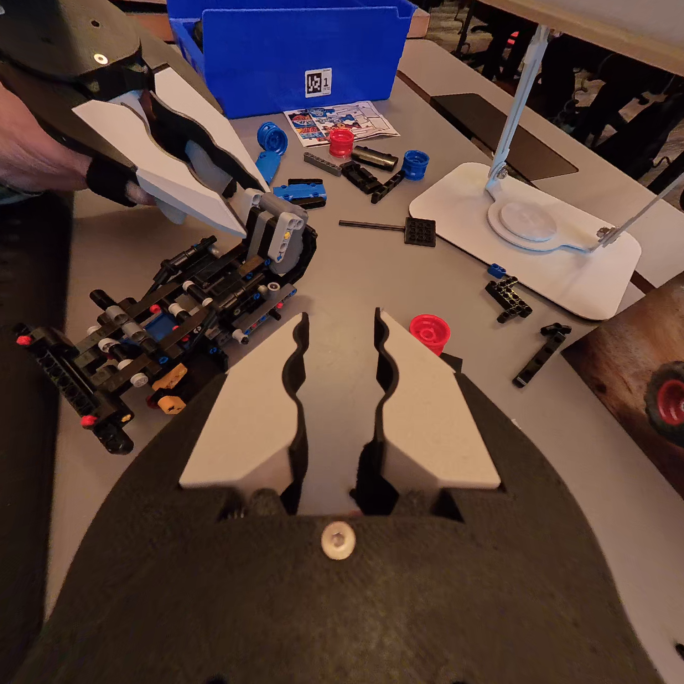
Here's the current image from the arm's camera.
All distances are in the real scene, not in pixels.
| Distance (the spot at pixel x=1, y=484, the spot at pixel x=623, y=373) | 15.0in |
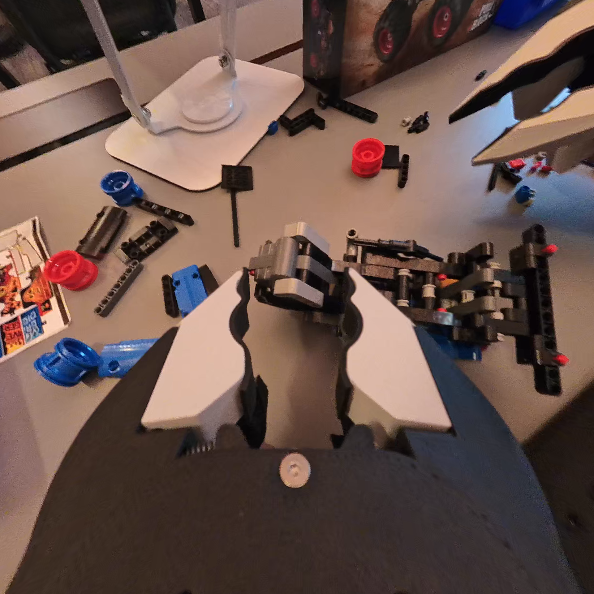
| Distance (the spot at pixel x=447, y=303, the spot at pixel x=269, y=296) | 4.4in |
